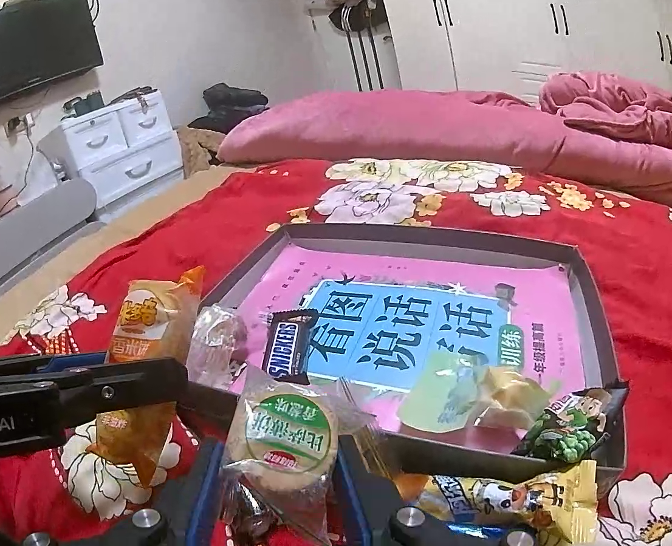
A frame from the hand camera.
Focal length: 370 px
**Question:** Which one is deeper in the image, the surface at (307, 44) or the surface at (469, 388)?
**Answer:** the surface at (307, 44)

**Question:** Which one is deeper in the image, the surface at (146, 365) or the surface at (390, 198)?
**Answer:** the surface at (390, 198)

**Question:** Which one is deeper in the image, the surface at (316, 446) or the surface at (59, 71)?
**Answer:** the surface at (59, 71)

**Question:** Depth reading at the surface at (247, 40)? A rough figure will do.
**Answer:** 242 centimetres

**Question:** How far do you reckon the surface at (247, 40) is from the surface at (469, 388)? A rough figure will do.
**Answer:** 300 centimetres

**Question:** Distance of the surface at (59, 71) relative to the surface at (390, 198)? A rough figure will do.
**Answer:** 171 centimetres

